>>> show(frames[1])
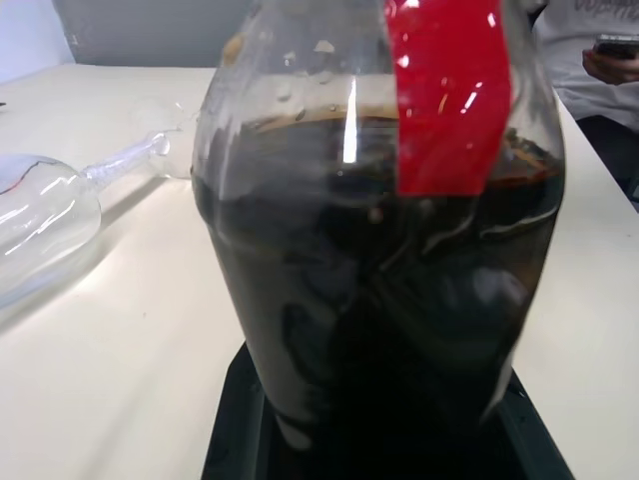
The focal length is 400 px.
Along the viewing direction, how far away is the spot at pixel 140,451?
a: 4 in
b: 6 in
b
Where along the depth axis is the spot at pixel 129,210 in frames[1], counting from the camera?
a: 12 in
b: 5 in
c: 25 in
a
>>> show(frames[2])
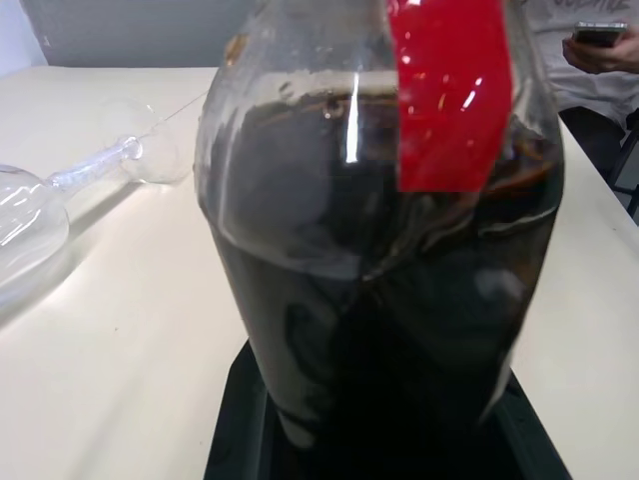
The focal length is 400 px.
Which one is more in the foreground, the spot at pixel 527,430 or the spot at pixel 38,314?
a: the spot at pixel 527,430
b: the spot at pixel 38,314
a
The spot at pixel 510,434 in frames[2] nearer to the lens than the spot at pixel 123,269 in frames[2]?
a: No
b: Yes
b
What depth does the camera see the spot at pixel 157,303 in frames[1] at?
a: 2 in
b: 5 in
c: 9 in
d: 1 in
c
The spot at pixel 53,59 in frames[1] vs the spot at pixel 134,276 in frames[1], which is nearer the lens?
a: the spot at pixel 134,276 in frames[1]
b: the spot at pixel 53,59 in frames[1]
a
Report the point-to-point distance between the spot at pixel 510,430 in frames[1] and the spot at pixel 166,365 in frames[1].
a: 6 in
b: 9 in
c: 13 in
a
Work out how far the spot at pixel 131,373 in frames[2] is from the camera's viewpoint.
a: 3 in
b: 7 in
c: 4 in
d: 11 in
b
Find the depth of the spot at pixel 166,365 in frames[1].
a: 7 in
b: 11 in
a
